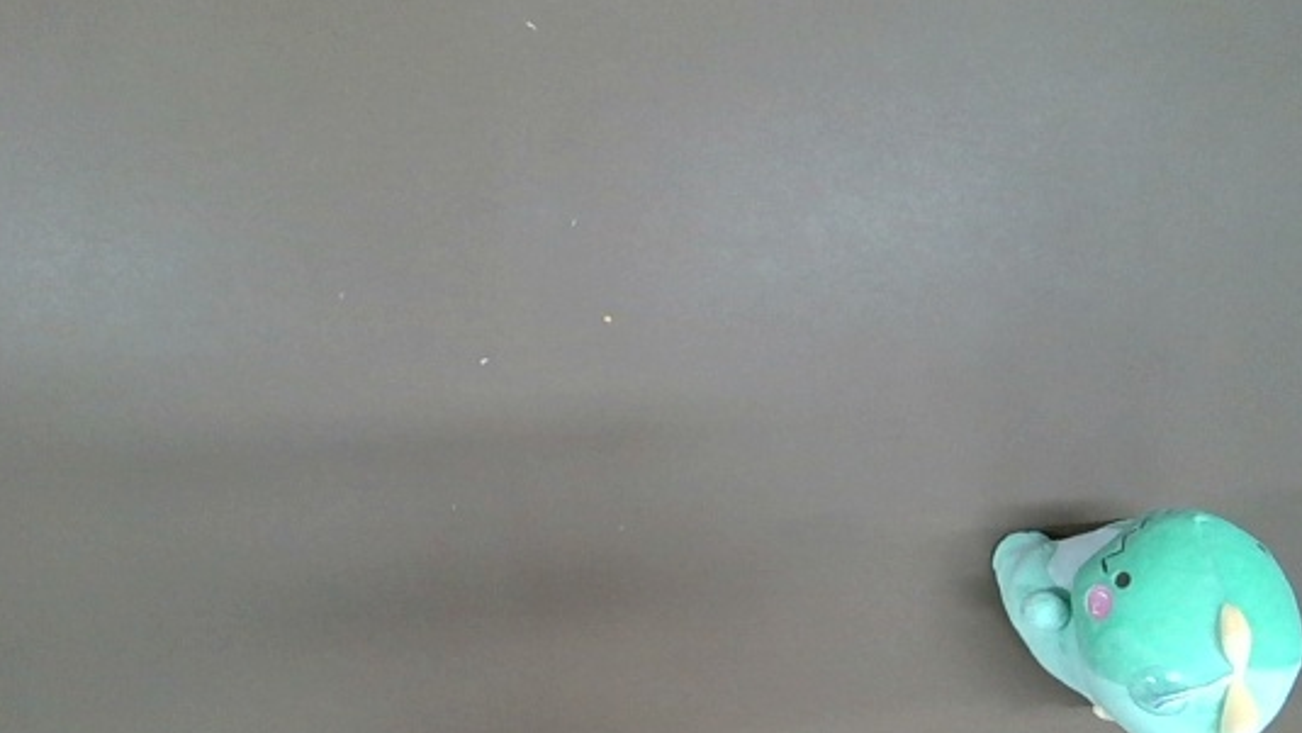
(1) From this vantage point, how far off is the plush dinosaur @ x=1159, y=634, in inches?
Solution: 17.5 inches
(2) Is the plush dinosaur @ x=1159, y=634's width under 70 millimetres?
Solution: No
